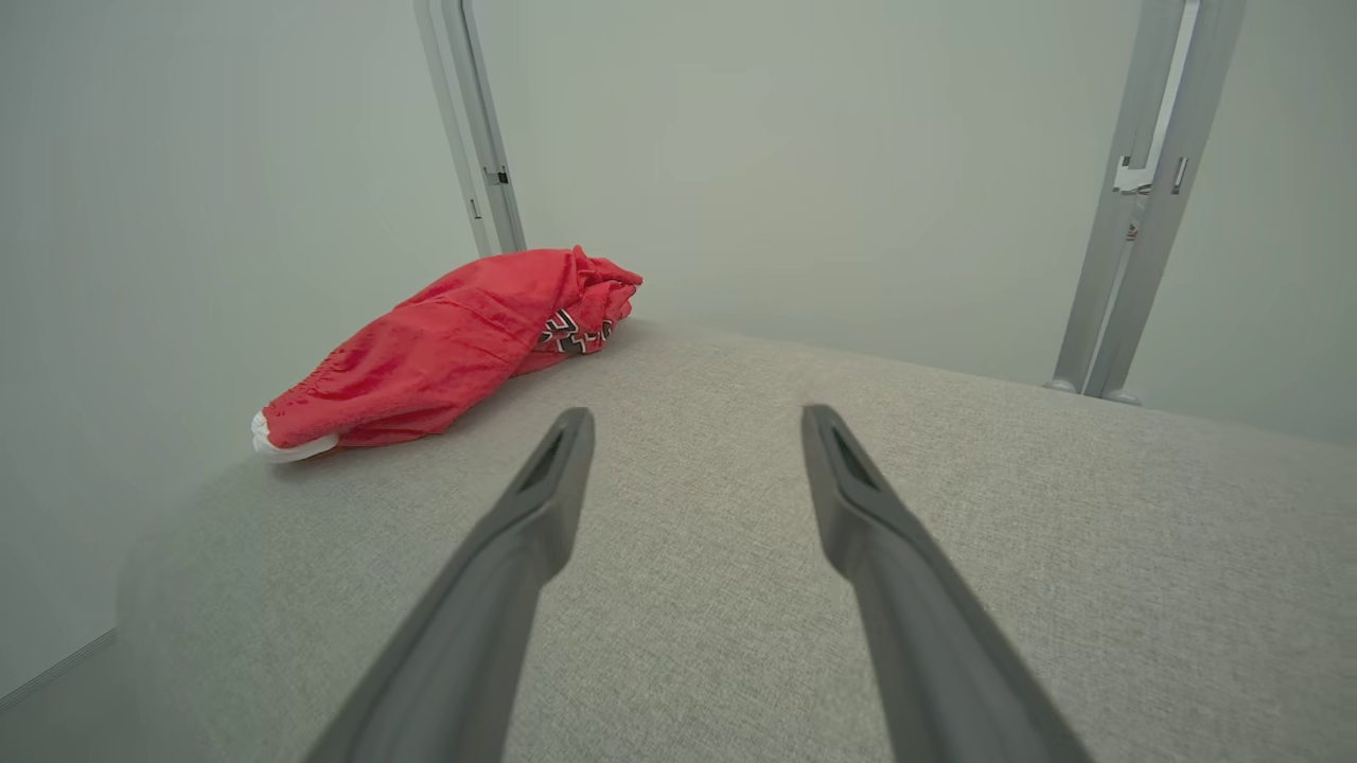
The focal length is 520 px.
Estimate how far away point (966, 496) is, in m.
0.289
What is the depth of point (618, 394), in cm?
43.5
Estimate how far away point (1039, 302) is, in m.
0.625
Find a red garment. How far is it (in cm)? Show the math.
Pixel: (525, 308)
Endpoints: (270, 441), (614, 265)
Apparent size = √((614 - 270)² + (441 - 265)²) = 386 px
True size ≈ 31.1 cm
Depth = focal length · true size / apparent size = 520 · 31.1 / 386 = 41.9 cm
